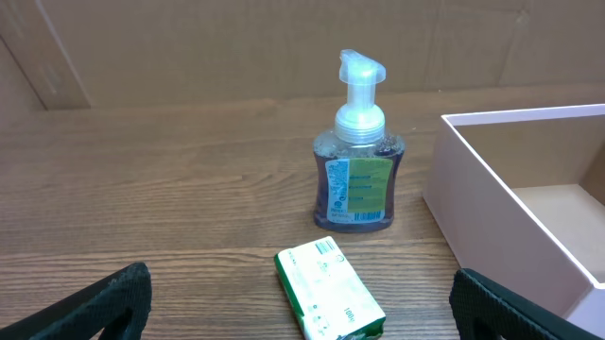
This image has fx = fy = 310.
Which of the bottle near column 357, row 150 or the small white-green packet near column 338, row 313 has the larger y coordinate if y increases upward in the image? the bottle
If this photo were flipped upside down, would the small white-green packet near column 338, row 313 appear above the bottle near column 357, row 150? yes
